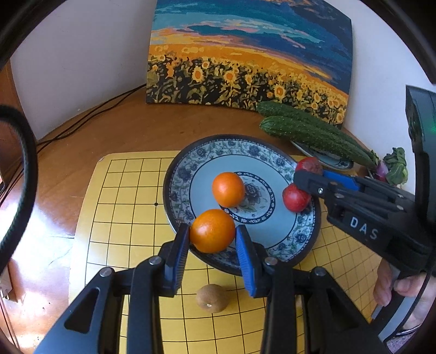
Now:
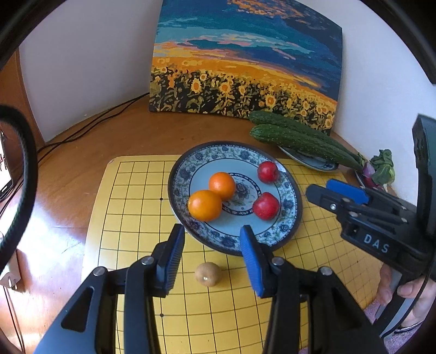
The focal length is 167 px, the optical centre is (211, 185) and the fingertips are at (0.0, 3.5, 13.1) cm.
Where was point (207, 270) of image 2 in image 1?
[211, 295]
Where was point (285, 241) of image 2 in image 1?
[302, 255]
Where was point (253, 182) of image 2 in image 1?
[264, 182]
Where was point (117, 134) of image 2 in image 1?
[110, 128]
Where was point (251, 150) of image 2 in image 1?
[262, 145]
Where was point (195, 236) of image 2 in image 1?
[196, 254]
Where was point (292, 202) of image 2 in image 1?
[309, 206]
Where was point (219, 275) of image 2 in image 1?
[225, 300]
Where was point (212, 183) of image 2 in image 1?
[217, 185]
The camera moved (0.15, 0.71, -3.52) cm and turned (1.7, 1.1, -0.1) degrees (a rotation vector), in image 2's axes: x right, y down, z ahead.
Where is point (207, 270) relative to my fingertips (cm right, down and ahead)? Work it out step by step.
Match in image 1: (211, 295)
Lens distortion: too large to triangulate
Depth by eye ≈ 13.2 cm
Right of the camera ≈ -0.3 cm
Down from the camera ≈ 7.4 cm
From the fingertips = (right, down, depth) - fingertips = (-0.3, 7.4, 13.2) - (0.0, 3.5, 13.1) = (-0.3, 3.9, 0.1) cm
Between the fingers? no
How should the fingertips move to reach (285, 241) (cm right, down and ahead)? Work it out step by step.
Match in image 1: (302, 255)
Lens distortion: too large to triangulate
Depth by eye ≈ 16.1 cm
Right of the camera ≈ 8.0 cm
Down from the camera ≈ 6.1 cm
From the fingertips = (right, down, depth) - fingertips = (8.0, 6.1, 16.1) - (0.0, 3.5, 13.1) = (8.0, 2.6, 3.0) cm
Between the fingers? no
